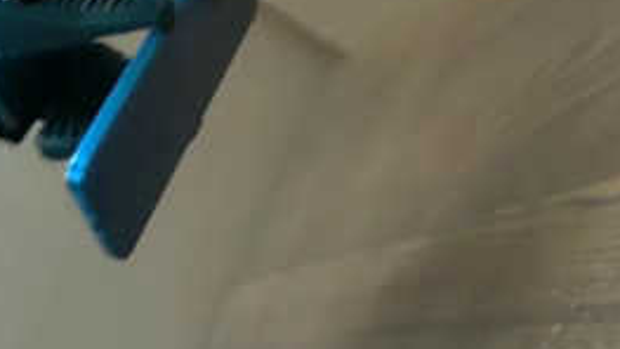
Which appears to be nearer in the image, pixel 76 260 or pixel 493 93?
pixel 493 93

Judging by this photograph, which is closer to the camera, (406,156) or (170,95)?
(170,95)

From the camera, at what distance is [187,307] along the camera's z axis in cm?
102.3

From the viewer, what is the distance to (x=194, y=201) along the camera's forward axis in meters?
1.063

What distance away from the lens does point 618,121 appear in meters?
0.418

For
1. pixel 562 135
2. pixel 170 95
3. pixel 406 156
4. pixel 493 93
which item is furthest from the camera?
pixel 406 156

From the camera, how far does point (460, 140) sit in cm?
59.0

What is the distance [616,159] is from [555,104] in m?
0.095

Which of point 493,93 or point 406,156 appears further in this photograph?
point 406,156

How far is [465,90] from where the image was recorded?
25.15 inches

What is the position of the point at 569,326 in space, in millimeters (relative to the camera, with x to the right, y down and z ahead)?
(126, 74, 370)

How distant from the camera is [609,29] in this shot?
0.479 m

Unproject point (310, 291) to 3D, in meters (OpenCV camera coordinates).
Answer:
(0.001, 0.110, 0.719)

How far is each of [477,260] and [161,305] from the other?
24.43 inches

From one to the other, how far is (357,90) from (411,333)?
0.478 meters

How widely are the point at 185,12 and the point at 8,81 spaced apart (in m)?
0.092

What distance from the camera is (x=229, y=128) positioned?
3.646ft

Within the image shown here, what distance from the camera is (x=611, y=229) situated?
1.240 ft

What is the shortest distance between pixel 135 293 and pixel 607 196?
2.384ft

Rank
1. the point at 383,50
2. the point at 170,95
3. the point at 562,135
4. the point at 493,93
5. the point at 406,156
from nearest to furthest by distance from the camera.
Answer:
the point at 170,95 → the point at 562,135 → the point at 493,93 → the point at 406,156 → the point at 383,50

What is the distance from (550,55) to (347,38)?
578mm

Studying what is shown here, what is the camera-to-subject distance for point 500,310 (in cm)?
42.8

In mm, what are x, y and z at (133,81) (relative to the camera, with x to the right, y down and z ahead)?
(-66, -35, 289)
